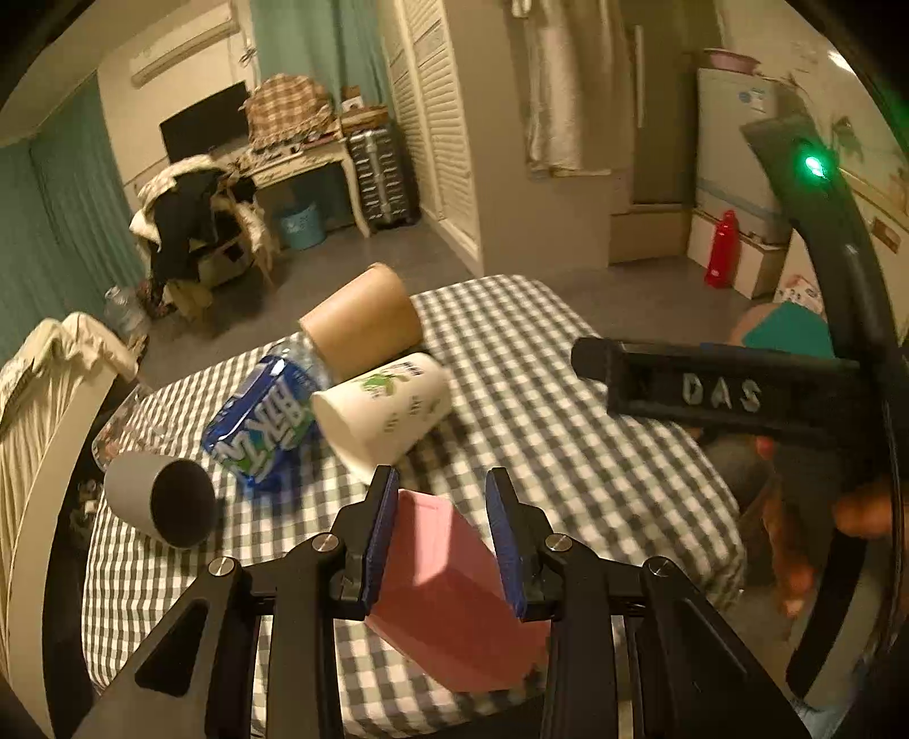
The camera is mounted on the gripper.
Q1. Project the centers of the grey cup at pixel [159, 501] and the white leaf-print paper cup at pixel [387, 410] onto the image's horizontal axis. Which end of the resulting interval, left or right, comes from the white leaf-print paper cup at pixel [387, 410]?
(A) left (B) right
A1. (B) right

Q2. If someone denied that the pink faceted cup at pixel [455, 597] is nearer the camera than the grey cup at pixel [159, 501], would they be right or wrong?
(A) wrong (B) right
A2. (A) wrong

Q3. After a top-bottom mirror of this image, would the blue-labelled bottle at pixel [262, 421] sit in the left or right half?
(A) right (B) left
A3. (B) left

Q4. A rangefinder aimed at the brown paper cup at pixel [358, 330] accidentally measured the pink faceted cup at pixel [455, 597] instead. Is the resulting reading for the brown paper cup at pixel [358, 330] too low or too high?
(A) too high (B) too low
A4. (B) too low

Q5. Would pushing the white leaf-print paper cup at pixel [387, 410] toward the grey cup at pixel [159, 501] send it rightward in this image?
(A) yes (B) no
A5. (B) no

